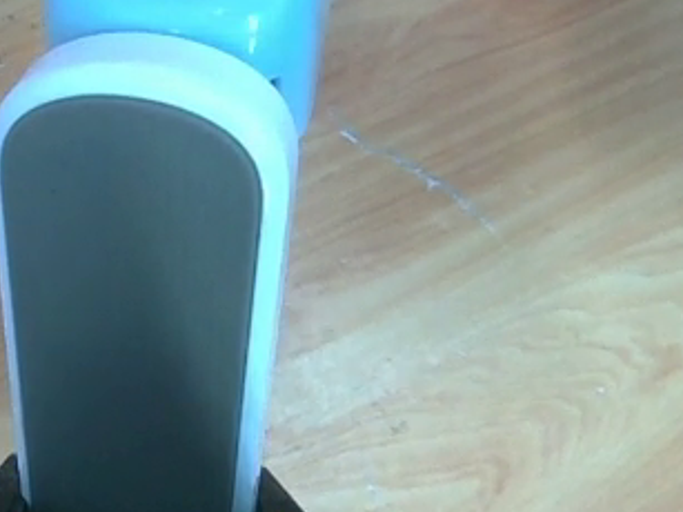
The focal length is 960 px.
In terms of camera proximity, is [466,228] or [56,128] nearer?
[56,128]

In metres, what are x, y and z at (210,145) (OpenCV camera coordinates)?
(-0.012, -0.009, 0.084)

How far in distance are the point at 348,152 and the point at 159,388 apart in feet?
0.344

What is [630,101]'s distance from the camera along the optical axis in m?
0.221

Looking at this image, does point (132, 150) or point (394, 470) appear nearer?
point (132, 150)

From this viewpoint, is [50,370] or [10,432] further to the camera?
[10,432]

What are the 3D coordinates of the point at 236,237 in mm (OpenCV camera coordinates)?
(-10, -2, 88)

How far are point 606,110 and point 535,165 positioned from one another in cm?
2.0

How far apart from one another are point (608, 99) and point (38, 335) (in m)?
0.155

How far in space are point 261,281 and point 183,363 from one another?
13mm

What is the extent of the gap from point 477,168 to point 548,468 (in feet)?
0.232

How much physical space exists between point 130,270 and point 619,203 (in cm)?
15.5

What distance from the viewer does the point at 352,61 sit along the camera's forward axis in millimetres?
193

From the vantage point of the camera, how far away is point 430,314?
20.8cm

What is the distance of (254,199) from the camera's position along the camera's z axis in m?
0.087

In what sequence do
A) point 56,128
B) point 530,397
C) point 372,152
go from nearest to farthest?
point 56,128
point 372,152
point 530,397

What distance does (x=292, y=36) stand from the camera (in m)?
0.096

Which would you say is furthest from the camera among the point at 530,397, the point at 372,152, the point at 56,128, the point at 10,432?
the point at 530,397

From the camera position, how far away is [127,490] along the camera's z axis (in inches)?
4.16

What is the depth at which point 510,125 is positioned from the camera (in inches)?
8.27

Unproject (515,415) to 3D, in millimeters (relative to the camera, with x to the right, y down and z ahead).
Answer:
(37, 35, 220)

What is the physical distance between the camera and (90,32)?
90mm

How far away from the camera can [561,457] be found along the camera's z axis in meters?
0.227
